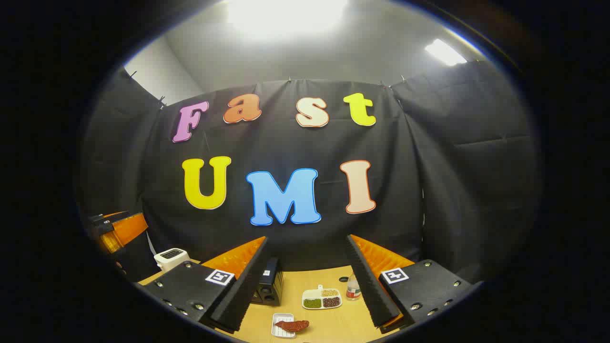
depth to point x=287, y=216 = 69 cm
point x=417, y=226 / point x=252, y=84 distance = 143 cm
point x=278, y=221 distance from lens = 68 cm
